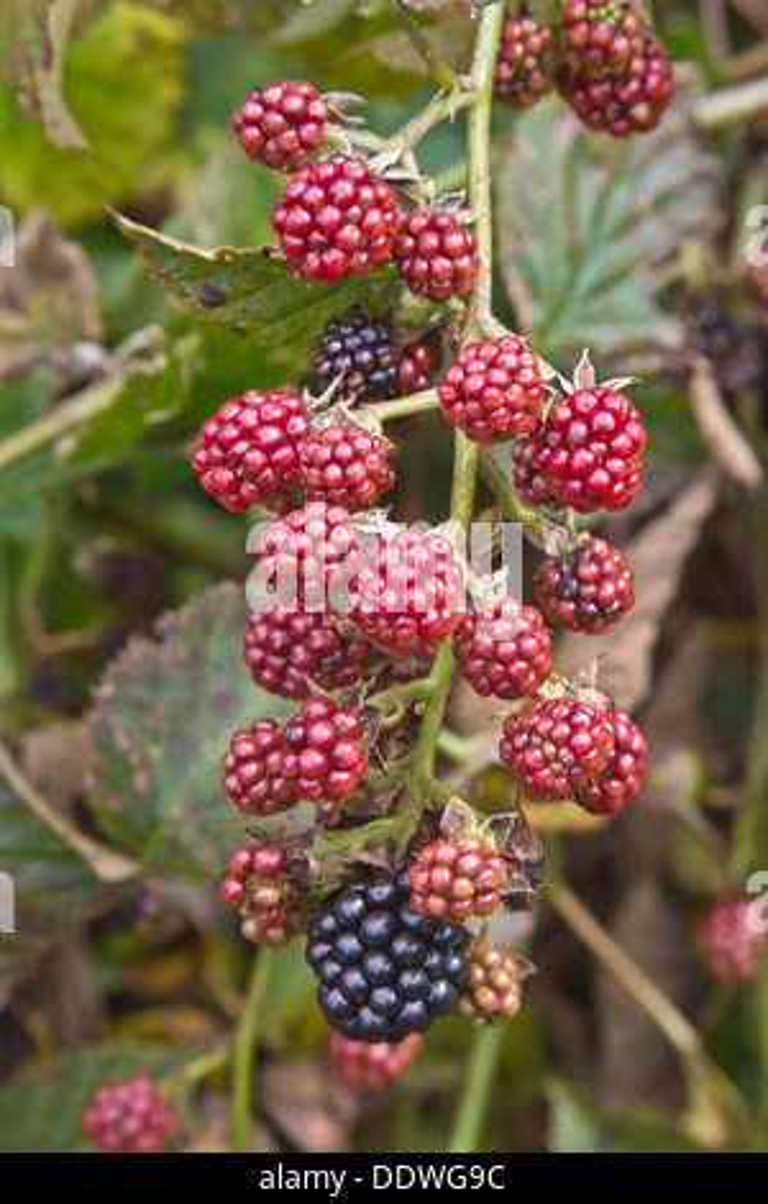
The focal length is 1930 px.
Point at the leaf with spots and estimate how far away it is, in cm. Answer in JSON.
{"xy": [175, 736], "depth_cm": 31.7}
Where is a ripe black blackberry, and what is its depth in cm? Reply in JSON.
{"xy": [385, 961], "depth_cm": 22.5}
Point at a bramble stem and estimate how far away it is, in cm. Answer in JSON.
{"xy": [249, 1049], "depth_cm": 31.9}
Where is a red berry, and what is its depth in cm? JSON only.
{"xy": [336, 219], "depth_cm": 22.1}
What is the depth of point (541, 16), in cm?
25.4
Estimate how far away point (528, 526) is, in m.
0.231
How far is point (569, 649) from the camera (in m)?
0.326
